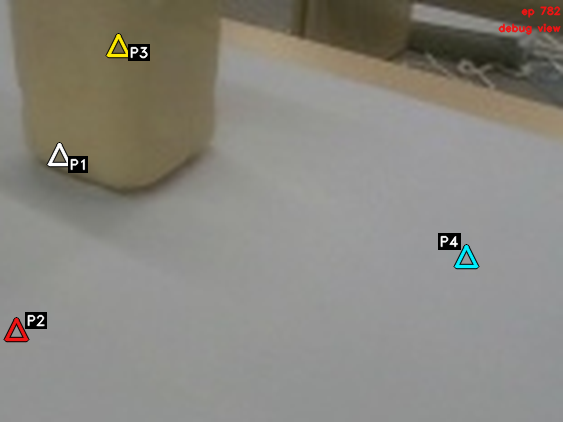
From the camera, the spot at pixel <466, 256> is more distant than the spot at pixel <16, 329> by 6.9 centimetres.
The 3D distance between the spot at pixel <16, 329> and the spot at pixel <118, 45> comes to 12.7 centimetres.
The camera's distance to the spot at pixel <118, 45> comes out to 33.2 centimetres.
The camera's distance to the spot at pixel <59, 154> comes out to 37.8 centimetres.
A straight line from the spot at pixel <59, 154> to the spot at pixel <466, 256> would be 19.5 centimetres long.
